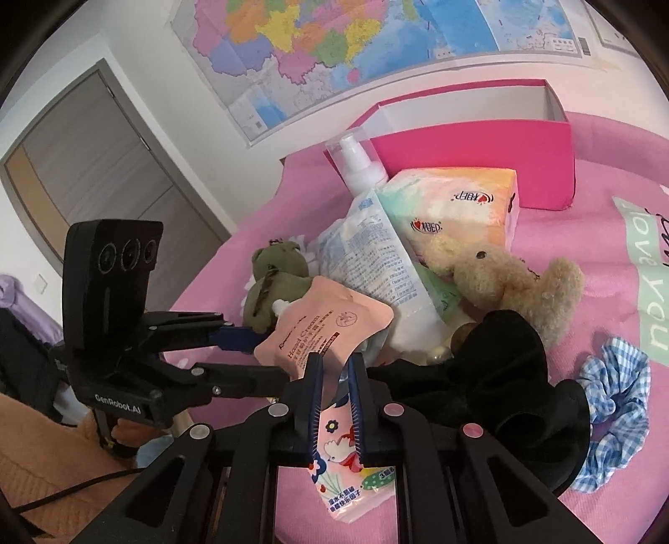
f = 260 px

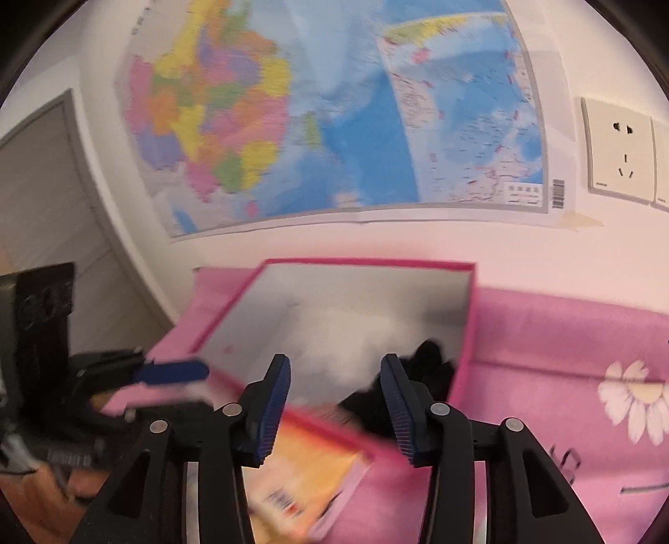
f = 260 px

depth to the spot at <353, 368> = 12in
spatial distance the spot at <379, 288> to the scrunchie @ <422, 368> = 5in
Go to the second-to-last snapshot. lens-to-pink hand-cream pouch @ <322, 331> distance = 5in
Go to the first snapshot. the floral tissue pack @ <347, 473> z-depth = 4in
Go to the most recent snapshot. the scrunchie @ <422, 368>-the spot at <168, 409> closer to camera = the spot at <168, 409>
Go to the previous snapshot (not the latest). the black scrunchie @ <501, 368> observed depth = 4in
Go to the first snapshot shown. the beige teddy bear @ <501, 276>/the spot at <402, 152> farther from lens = the spot at <402, 152>
